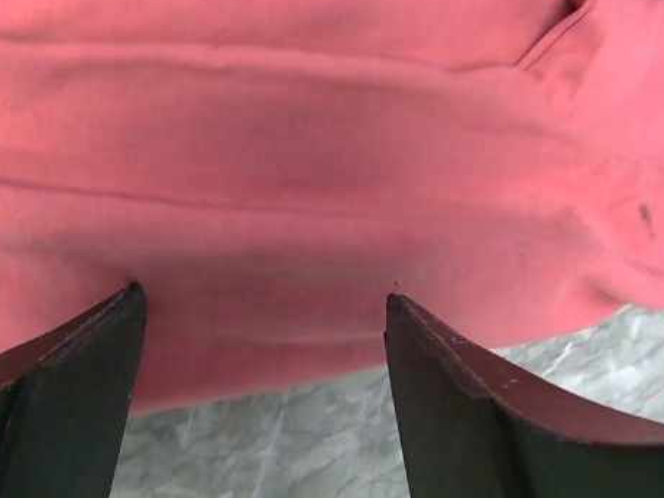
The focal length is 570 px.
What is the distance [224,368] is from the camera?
0.549 ft

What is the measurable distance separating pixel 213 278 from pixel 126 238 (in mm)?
26

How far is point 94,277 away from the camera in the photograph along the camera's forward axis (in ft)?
0.477

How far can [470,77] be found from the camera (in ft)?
0.588

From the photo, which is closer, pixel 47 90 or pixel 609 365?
pixel 47 90

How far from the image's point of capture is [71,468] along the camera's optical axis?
9.9cm

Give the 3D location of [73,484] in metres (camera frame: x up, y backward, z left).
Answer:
(-0.043, -0.100, 0.047)

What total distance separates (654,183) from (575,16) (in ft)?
0.236

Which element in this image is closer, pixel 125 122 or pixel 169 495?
pixel 125 122

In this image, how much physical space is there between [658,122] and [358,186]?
0.400 ft

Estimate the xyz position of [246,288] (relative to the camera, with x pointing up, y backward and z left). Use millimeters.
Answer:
(-11, -160, 24)

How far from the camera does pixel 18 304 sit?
0.138 m

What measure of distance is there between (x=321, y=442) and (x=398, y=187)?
88 mm

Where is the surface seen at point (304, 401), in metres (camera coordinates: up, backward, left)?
(-0.049, -0.184, 0.009)

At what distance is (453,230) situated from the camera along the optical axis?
18.5 cm

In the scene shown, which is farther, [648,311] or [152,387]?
[648,311]

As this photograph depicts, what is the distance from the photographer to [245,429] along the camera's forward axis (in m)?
0.177

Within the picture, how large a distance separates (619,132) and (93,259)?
18.3 cm

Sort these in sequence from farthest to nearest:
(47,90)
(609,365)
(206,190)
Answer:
(609,365), (206,190), (47,90)

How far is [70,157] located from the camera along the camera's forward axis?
138 millimetres

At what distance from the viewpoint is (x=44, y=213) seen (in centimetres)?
13.5

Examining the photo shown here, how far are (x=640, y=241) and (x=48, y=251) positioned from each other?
200mm

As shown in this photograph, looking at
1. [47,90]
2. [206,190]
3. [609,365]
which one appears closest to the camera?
[47,90]
